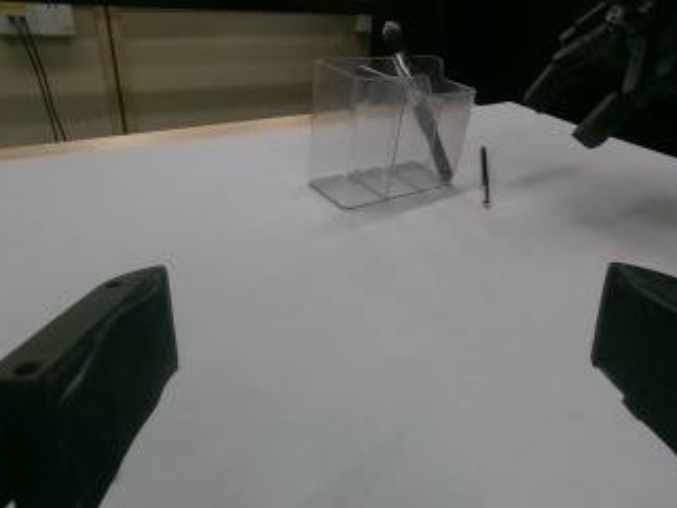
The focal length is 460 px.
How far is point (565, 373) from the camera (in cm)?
23.5
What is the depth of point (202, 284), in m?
0.266
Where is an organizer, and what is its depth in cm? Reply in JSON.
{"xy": [390, 121], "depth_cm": 33.6}
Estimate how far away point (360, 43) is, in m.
1.799
